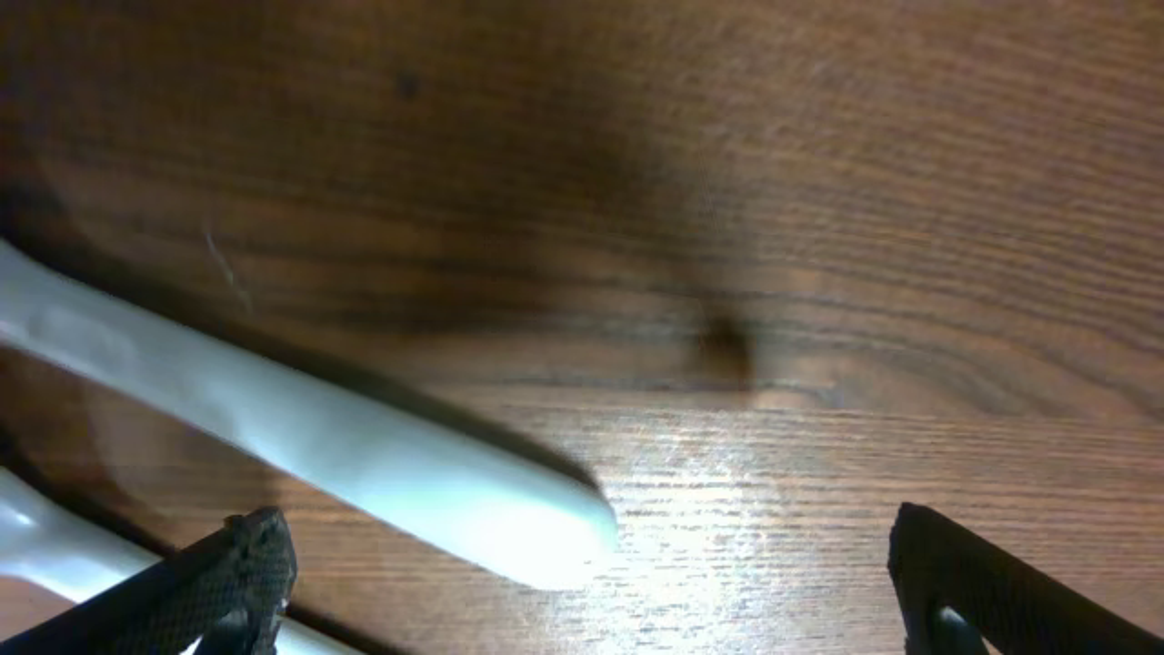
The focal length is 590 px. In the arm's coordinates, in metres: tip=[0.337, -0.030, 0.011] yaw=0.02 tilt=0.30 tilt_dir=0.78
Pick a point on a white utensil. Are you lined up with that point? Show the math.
White utensil: pixel (495, 508)
Going straight down, the gripper lands at: (554, 487)
Gap right in the image ≈ -0.012 m
Gap up in the image ≈ -0.003 m
Image right, in the arm's axes = (cos(yaw), sin(yaw)) = (cos(0.02), sin(0.02)) = (1.000, 0.020)
Image up, in the arm's axes = (-sin(yaw), cos(yaw)) = (-0.020, 1.000)
Move = gap right × image right + gap up × image up = -0.012 × (1.000, 0.020) + (-0.003) × (-0.020, 1.000) = (-0.012, -0.003) m
Goal = tip + move = (0.337, -0.030) + (-0.012, -0.003) = (0.325, -0.033) m
Distance to move = √((-0.012)² + (-0.003)²) = 0.012 m
Lined up (within 0.02 m)? 0.012 < 0.02, so yes
